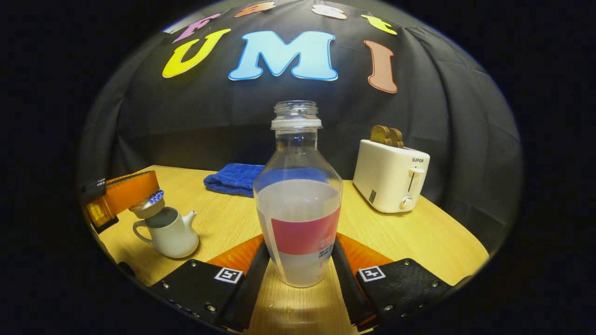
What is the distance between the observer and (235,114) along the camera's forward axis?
15.48 inches

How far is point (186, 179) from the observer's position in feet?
1.24

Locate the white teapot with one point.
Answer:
(170, 235)

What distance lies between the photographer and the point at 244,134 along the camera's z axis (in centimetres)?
42.0

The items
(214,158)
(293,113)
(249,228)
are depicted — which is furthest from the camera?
(214,158)

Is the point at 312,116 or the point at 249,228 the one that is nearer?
the point at 312,116

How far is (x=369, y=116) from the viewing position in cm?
42.3

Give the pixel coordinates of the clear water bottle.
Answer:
(298,204)

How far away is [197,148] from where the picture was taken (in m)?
0.43

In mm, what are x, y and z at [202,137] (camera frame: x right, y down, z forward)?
(-332, -132, 414)

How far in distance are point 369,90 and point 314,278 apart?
1.840 ft

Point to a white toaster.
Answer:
(390, 177)

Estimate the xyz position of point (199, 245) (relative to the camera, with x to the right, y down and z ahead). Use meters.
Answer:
(-0.153, 0.129, 0.158)

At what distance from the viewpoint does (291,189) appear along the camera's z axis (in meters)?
0.08

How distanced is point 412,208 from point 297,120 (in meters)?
0.35

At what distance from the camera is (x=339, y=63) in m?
0.35

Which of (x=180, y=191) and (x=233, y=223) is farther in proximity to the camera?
(x=180, y=191)

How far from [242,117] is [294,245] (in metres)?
0.43

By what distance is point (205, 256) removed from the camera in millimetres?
142

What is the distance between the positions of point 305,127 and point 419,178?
0.30 meters
